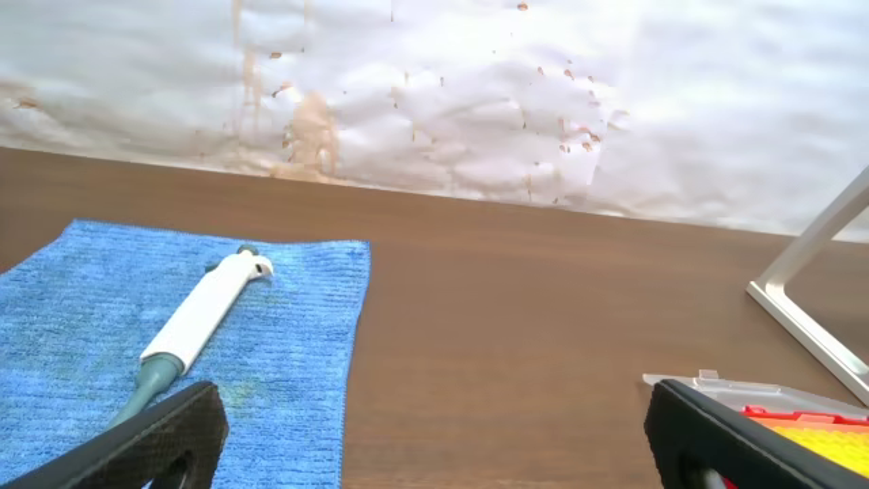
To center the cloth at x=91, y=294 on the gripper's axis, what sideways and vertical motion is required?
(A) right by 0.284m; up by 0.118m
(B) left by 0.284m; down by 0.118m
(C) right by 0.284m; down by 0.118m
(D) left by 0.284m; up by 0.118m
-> B
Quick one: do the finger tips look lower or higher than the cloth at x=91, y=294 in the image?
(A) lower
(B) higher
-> A
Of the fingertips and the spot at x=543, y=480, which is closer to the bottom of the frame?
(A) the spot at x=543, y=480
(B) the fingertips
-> A
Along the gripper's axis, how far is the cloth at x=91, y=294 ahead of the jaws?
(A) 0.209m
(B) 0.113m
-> A
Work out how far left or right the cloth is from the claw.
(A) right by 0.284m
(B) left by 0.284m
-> B
